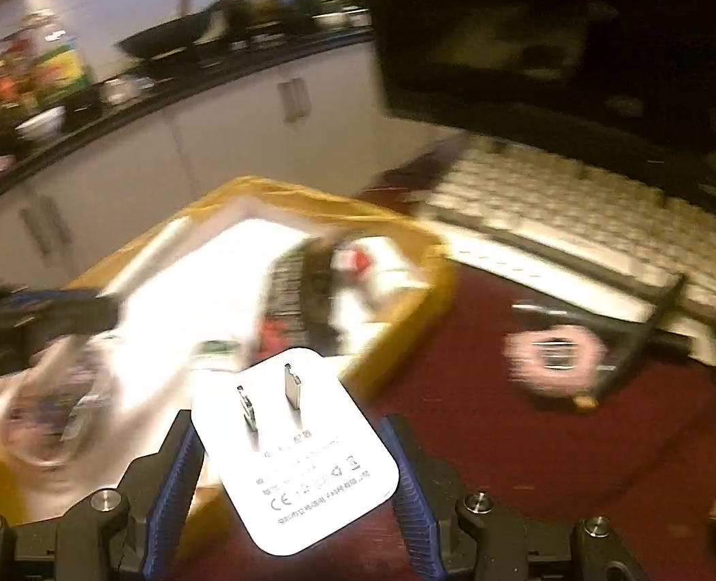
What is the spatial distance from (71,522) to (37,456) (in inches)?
6.89

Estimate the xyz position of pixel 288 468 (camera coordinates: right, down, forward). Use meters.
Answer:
(-0.015, 0.042, 0.091)

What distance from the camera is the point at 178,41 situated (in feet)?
3.199

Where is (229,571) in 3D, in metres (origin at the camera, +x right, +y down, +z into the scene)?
(-0.056, 0.135, 0.160)

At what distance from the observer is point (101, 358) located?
0.231 m

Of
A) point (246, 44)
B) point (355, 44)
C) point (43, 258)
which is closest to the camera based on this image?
point (43, 258)

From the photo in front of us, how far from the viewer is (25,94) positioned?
0.740 m

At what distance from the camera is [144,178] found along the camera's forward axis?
0.882 meters

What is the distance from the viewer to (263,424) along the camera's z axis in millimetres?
98

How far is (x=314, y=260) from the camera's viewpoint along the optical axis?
0.260 metres

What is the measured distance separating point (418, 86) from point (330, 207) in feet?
0.603

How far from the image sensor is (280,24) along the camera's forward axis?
1.230 meters

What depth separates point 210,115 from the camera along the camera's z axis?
37.46 inches

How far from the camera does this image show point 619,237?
0.287m

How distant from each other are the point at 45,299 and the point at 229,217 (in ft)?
0.782

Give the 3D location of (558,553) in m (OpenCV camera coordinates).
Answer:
(0.044, 0.052, 0.066)

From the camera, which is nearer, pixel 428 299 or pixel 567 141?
pixel 428 299

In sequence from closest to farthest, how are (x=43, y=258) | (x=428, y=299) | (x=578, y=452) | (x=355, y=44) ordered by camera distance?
(x=578, y=452) < (x=428, y=299) < (x=43, y=258) < (x=355, y=44)

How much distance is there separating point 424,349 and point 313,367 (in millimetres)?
159

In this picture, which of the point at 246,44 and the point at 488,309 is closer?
the point at 488,309

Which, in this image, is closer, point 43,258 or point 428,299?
point 428,299

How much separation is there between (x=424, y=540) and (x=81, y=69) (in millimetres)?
1174

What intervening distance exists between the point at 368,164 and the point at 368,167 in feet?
0.043
